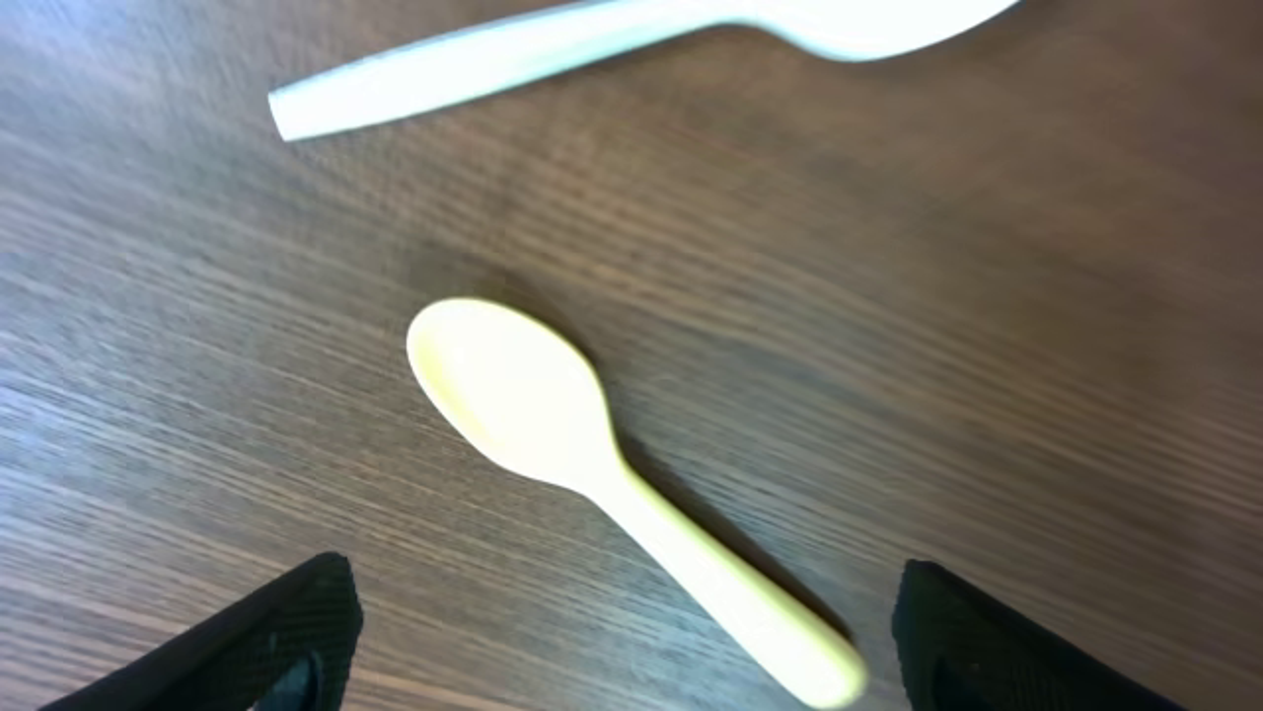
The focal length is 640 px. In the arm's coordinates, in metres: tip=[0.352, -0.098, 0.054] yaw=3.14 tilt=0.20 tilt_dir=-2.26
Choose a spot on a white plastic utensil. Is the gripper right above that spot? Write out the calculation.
White plastic utensil: pixel (510, 384)
Spot straight below the gripper: (594, 434)
Error right in the picture ≈ -0.019 m
Error up in the picture ≈ 0.013 m
Picture right, in the arm's axes = (cos(yaw), sin(yaw)) = (cos(3.14), sin(3.14)) = (-1.000, 0.002)
Picture up, in the arm's axes = (-sin(yaw), cos(yaw)) = (-0.002, -1.000)
Move = error right × picture right + error up × picture up = -0.019 × (-1.000, 0.002) + 0.013 × (-0.002, -1.000) = (0.019, -0.013) m
New position = tip + move = (0.352, -0.098) + (0.019, -0.013) = (0.371, -0.111) m
Length of the move = √(0.019² + (-0.013)²) = 0.023 m
Lined up (within 0.02 m)? 0.023 ≥ 0.02, so no
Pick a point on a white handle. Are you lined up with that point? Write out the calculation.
White handle: pixel (810, 658)
Spot straight below the gripper: (594, 434)
Error right in the picture ≈ 0.059 m
Error up in the picture ≈ -0.070 m
Picture right, in the arm's axes = (cos(yaw), sin(yaw)) = (cos(3.14), sin(3.14)) = (-1.000, 0.002)
Picture up, in the arm's axes = (-sin(yaw), cos(yaw)) = (-0.002, -1.000)
Move = error right × picture right + error up × picture up = 0.059 × (-1.000, 0.002) + (-0.070) × (-0.002, -1.000) = (-0.059, 0.070) m
New position = tip + move = (0.352, -0.098) + (-0.059, 0.070) = (0.293, -0.028) m
Length of the move = √((-0.059)² + 0.070²) = 0.092 m
Lined up (within 0.02 m)? 0.092 ≥ 0.02, so no
